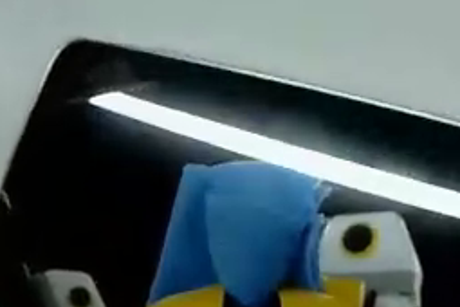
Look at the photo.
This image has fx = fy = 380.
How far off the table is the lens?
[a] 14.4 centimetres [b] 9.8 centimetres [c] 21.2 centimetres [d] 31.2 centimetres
a
